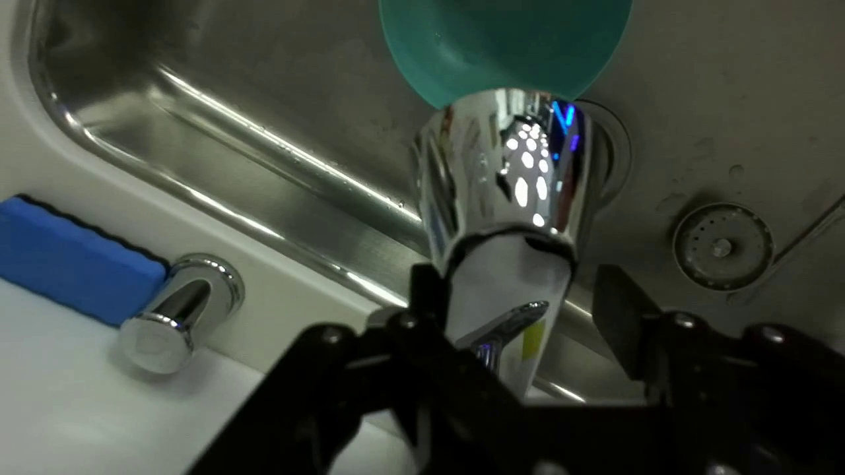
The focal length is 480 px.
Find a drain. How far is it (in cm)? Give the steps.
Location: (723, 245)
Opposite edges: (723, 202), (723, 290)
Span in pixels = 290 - 202 = 88 px
Physical span: about 8.0 cm
Distance from the camera = focal length * physical span / span in pixels = 480 * 8.0 / 88 = 43.6 cm
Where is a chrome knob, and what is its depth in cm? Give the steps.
Location: (198, 301)
Opposite edges: (159, 292), (206, 336)
Span in pixels = sqrt((206 - 159)^2 + (336 - 292)^2) = 64 px
Physical span: about 4.0 cm
Distance from the camera = focal length * physical span / span in pixels = 480 * 4.0 / 64 = 30.0 cm
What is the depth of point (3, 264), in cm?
31.4
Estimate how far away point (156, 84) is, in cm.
39.0
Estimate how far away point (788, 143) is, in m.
0.425
